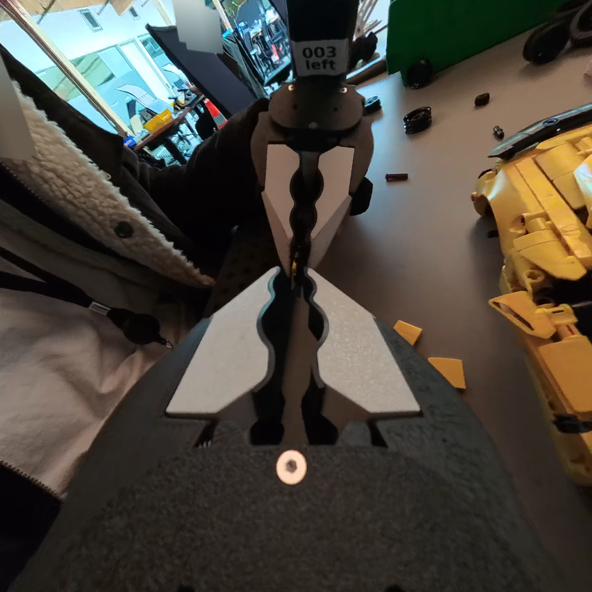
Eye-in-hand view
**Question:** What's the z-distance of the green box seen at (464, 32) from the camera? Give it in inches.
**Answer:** 13.3 inches

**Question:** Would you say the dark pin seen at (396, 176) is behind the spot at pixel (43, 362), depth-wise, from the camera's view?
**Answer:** yep

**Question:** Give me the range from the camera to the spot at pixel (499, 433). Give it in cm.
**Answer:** 11.7 centimeters

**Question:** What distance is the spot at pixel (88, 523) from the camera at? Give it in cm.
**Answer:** 4.6 centimeters

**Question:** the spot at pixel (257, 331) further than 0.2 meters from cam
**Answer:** nope

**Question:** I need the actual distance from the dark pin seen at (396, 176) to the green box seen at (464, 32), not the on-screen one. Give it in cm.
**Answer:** 26.9 centimeters

